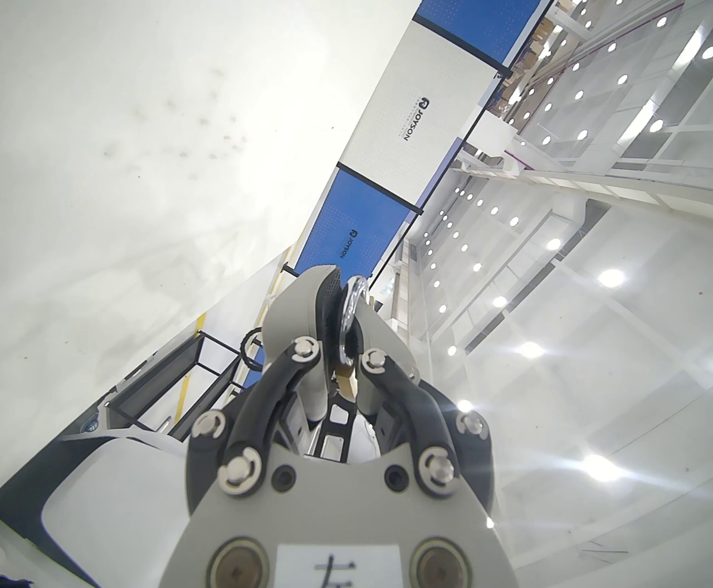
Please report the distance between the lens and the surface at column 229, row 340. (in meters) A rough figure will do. 3.11 meters
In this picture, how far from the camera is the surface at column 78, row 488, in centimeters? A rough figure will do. 30 centimeters
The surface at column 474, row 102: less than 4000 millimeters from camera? yes
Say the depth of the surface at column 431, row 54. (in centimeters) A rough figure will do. 223 centimeters
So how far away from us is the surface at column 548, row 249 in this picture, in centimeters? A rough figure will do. 824 centimeters
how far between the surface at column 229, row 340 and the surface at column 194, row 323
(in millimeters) 1161 millimeters
